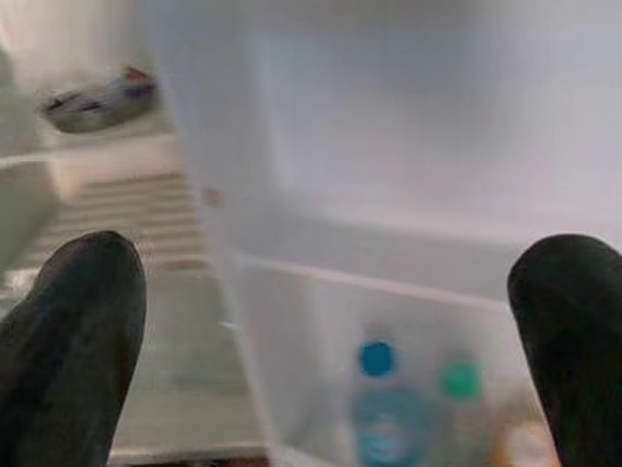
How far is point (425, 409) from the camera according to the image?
1.606 ft

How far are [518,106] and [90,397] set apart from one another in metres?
0.30

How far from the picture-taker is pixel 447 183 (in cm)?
37.3

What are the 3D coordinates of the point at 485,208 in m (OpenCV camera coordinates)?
(0.107, -0.015, 0.368)

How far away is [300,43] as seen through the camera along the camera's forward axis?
0.37 meters

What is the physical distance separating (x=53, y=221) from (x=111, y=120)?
0.840 feet

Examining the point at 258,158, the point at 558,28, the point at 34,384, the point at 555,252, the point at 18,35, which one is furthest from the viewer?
the point at 18,35

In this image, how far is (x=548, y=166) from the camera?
1.095ft

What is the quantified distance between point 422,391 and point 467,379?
50 millimetres

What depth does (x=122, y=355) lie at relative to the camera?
0.09m

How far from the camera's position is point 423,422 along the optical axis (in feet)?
1.62

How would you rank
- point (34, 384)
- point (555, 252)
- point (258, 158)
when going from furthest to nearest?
point (258, 158) > point (555, 252) > point (34, 384)

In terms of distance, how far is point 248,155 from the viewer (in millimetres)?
420

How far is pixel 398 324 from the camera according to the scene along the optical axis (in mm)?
470

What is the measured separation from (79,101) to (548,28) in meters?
0.56

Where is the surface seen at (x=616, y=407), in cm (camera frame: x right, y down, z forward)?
(3.8, 2.2, 7.3)

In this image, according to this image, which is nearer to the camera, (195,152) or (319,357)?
(195,152)

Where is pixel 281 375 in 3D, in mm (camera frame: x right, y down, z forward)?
(-27, 124, 513)

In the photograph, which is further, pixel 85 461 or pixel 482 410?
pixel 482 410

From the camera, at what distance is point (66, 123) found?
654 mm

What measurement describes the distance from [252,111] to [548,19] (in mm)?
198

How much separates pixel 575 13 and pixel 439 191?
0.13 meters
